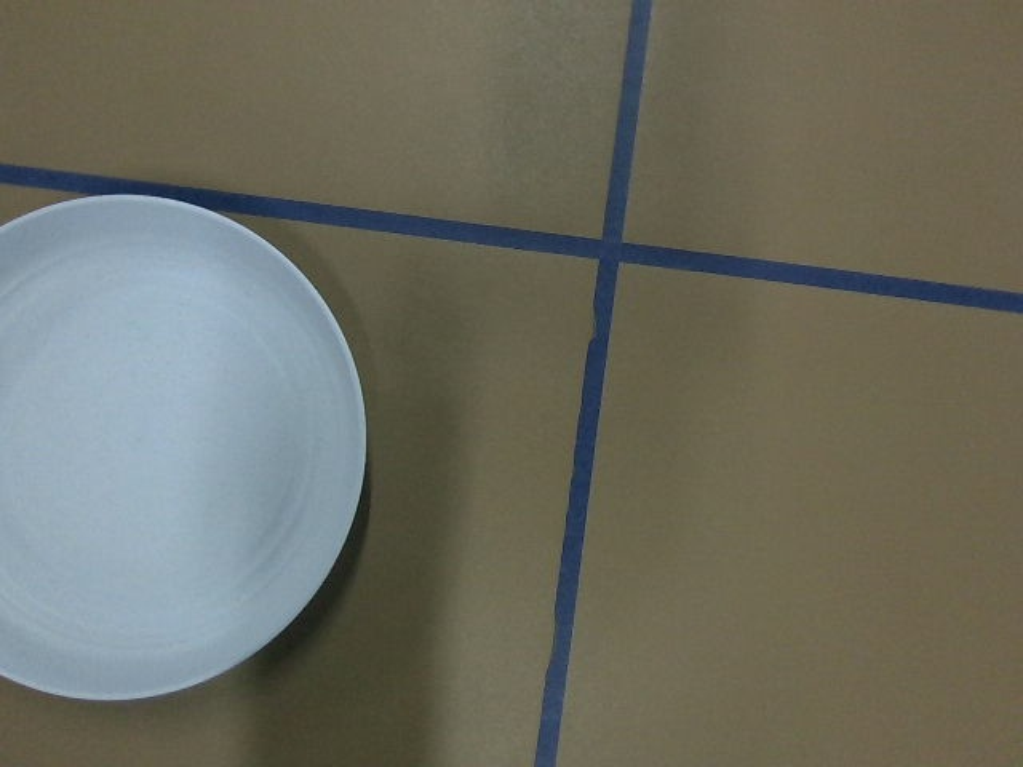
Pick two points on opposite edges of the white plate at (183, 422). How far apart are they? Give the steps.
Real size ≈ 22.0 cm
Opposite edges: (183, 203), (183, 687)
Size in the image = 687 − 203 = 484 px
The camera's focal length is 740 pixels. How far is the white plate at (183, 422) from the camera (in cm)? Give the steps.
Distance from the camera = focal length × real size ÷ size in the image = 740 × 22.0 ÷ 484 = 33.6 cm
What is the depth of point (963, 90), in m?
0.373
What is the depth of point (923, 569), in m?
0.360
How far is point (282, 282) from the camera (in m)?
0.346
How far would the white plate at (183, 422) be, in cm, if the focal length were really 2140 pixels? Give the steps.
Distance from the camera = focal length × real size ÷ size in the image = 2140 × 22.0 ÷ 484 = 97.3 cm
